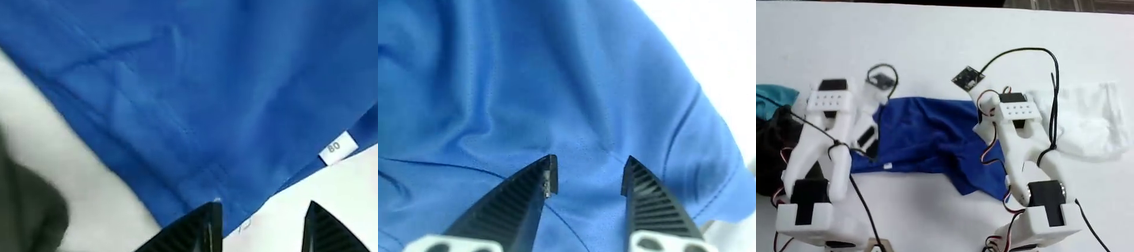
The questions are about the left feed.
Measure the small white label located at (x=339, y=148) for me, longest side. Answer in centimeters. 1.6 cm
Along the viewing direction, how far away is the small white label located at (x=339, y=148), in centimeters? 15.7 cm
